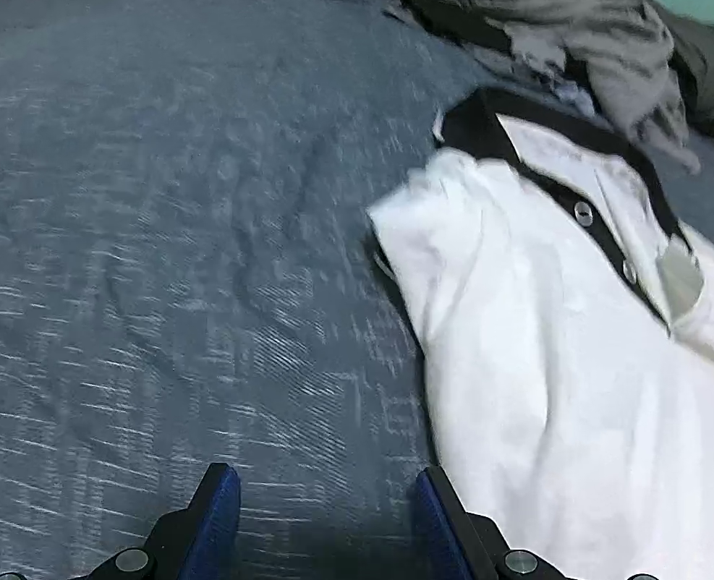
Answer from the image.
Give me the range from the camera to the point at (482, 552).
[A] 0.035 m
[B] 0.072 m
[B]
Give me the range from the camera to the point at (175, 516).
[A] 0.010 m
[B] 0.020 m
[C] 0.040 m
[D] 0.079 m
[D]
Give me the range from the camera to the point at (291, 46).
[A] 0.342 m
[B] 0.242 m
[A]
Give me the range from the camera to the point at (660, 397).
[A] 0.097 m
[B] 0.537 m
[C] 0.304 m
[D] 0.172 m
[D]
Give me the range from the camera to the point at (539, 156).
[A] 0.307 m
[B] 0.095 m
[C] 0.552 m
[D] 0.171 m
[A]
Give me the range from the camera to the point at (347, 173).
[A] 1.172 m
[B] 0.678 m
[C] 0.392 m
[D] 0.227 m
[D]
